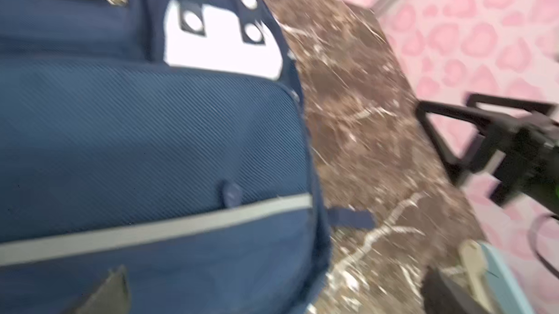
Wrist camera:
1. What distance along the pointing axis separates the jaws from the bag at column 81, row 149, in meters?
0.089 meters or so.
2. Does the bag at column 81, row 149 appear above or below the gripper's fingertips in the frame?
In the frame, the bag at column 81, row 149 is above the gripper's fingertips.
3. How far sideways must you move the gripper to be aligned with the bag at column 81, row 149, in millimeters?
My estimate is 107 millimeters left.
